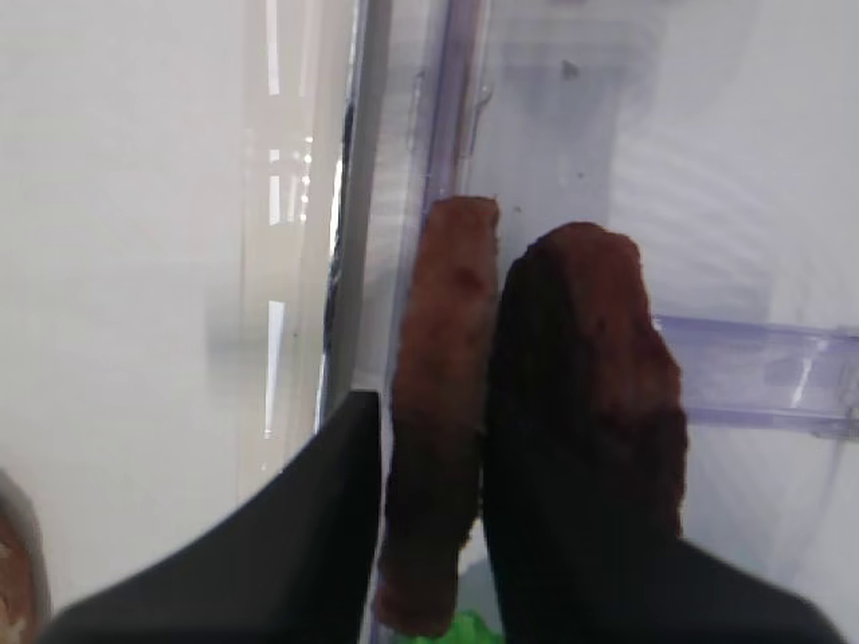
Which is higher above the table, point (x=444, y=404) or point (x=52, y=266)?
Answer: point (x=444, y=404)
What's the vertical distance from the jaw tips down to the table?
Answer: about 75 millimeters
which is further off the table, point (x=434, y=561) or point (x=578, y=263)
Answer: point (x=434, y=561)
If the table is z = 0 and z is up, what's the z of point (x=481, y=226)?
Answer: about 68 millimeters
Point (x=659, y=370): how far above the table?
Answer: about 89 millimeters
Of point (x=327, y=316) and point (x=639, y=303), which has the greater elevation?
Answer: point (x=639, y=303)
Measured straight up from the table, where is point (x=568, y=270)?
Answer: about 64 millimeters
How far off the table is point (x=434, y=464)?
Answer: about 91 millimeters
